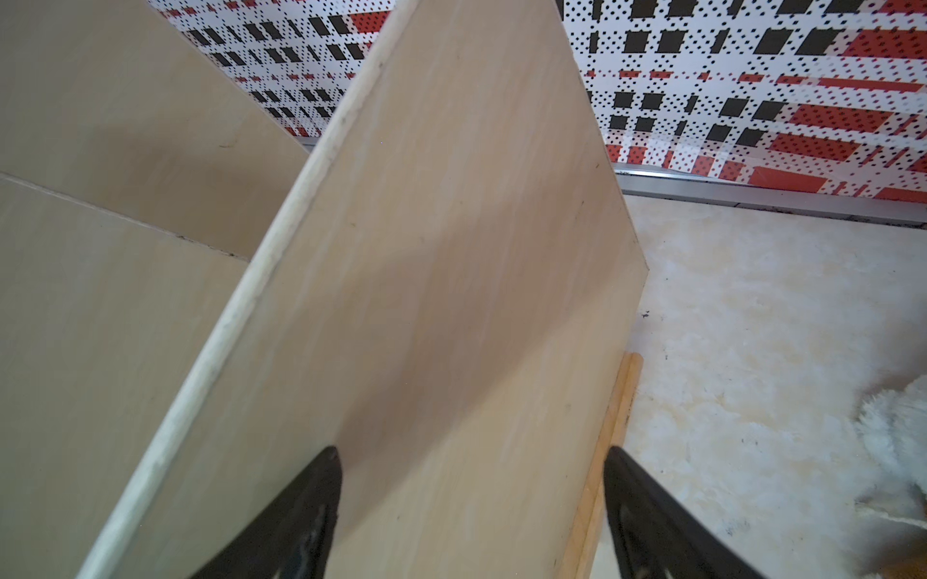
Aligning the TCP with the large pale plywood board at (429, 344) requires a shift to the left.
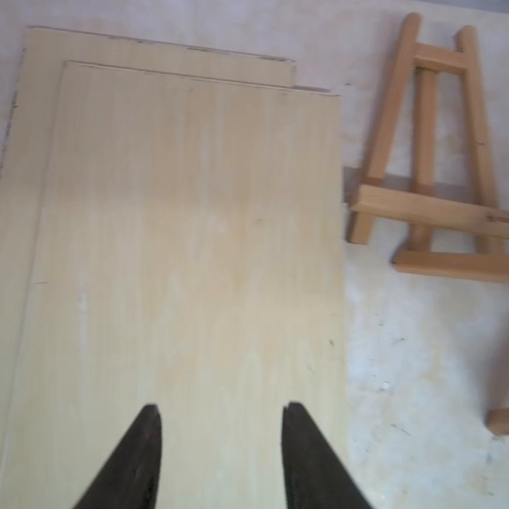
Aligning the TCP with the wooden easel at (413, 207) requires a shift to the right.
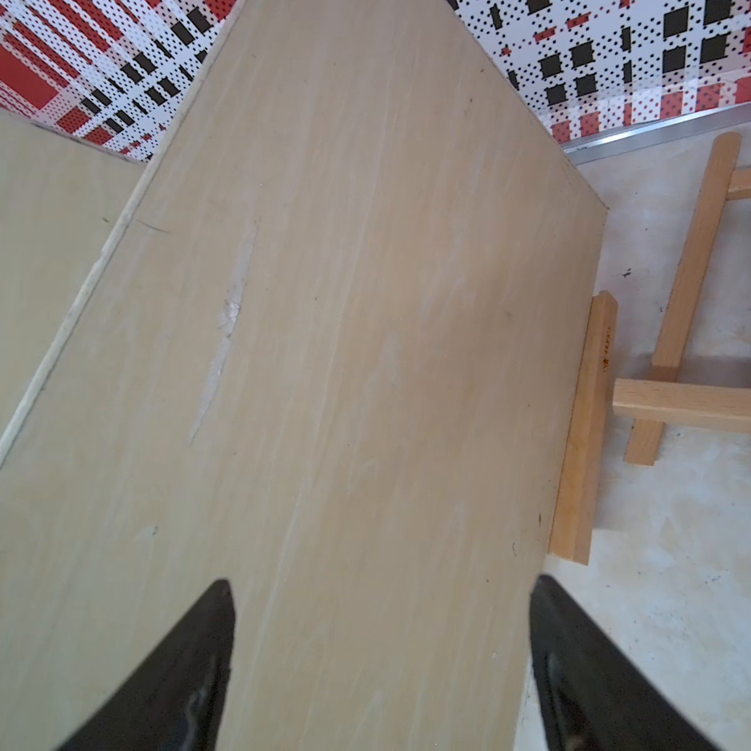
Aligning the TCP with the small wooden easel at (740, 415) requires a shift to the right.
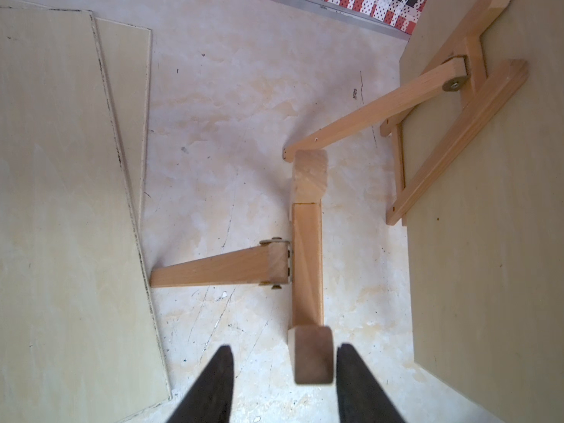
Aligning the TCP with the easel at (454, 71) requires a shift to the right.
